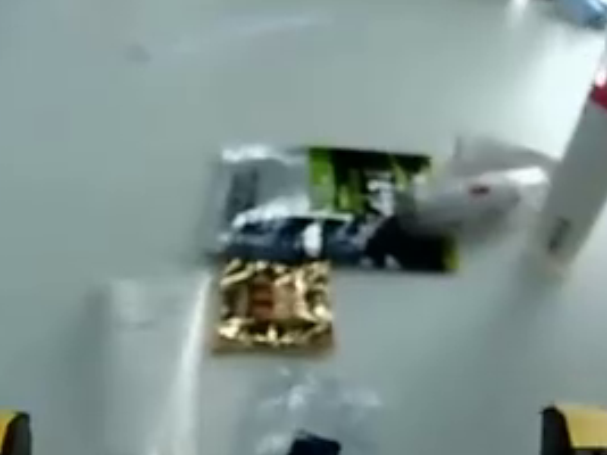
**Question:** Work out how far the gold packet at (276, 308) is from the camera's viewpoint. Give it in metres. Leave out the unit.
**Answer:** 0.255

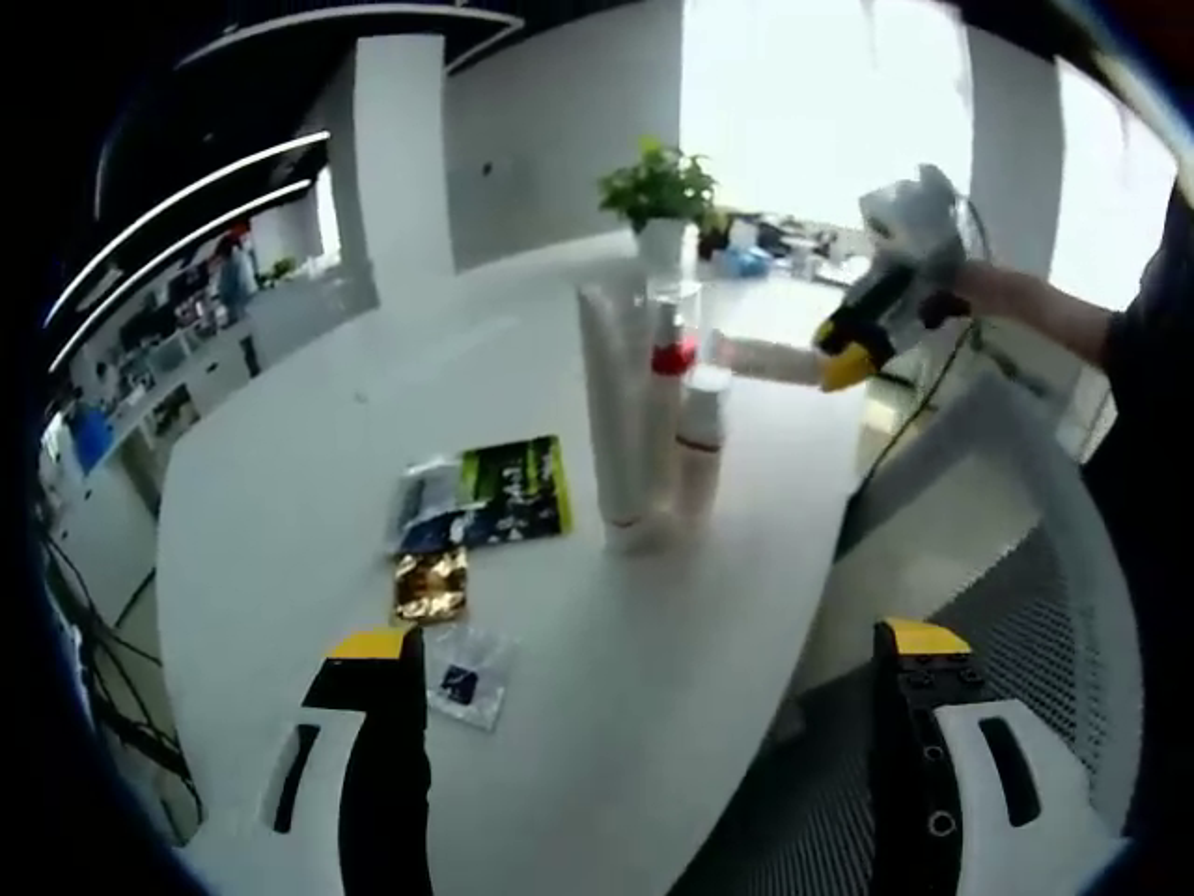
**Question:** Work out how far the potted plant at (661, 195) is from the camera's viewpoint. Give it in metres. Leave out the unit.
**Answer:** 0.875

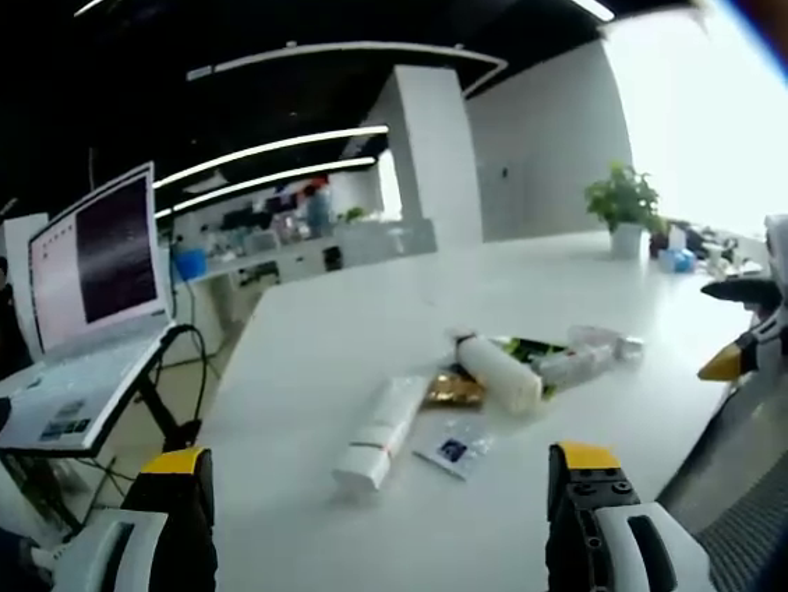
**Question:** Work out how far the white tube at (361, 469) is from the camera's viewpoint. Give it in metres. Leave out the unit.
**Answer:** 0.216

